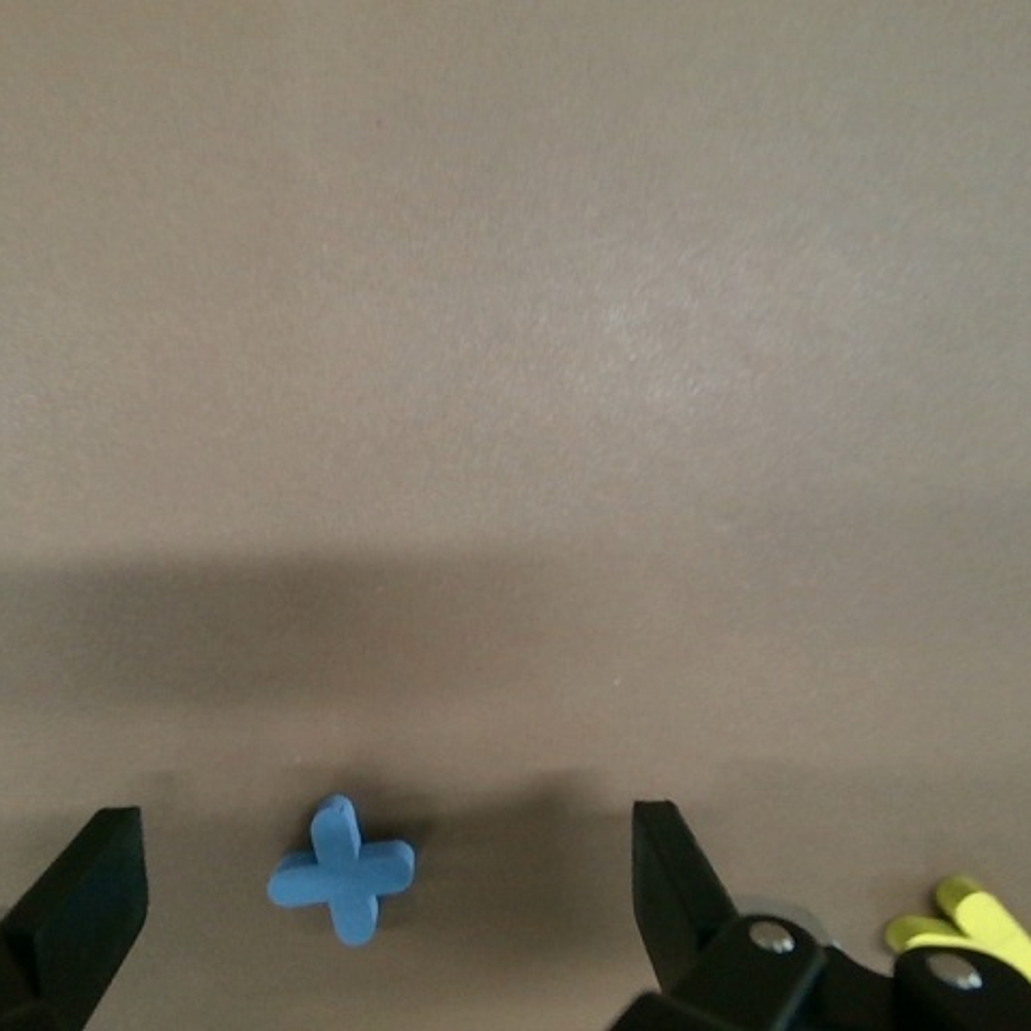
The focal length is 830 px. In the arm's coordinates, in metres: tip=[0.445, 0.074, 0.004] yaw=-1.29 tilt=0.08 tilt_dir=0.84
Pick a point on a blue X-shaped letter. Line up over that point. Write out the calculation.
Blue X-shaped letter: pixel (342, 868)
Spot straight below the gripper: (393, 799)
Offset right in the image ≈ -0.011 m
Offset up in the image ≈ -0.012 m
Image right, in the arm's axes = (cos(yaw), sin(yaw)) = (cos(-1.29), sin(-1.29)) = (0.277, -0.961)
Image up, in the arm's axes = (-sin(yaw), cos(yaw)) = (0.961, 0.277)
Move = offset right × image right + offset up × image up = -0.011 × (0.277, -0.961) + (-0.012) × (0.961, 0.277) = (-0.015, 0.007) m
Goal = tip + move = (0.445, 0.074) + (-0.015, 0.007) = (0.430, 0.081) m
Distance to move = √((-0.015)² + 0.007²) = 0.017 m
Lined up to begin with (within 0.02 m)? 0.017 < 0.02, so yes
